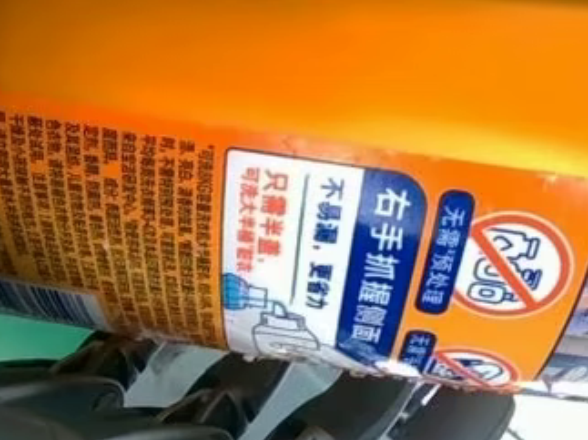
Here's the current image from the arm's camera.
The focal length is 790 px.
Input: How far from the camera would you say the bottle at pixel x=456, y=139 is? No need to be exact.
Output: 0.09 m
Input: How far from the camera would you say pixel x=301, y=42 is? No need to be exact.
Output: 0.09 m
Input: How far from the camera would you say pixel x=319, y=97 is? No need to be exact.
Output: 0.09 m
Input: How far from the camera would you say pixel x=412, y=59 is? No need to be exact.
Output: 0.09 m
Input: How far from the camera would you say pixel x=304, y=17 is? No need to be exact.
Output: 0.09 m
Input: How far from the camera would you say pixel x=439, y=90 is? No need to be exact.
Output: 0.09 m
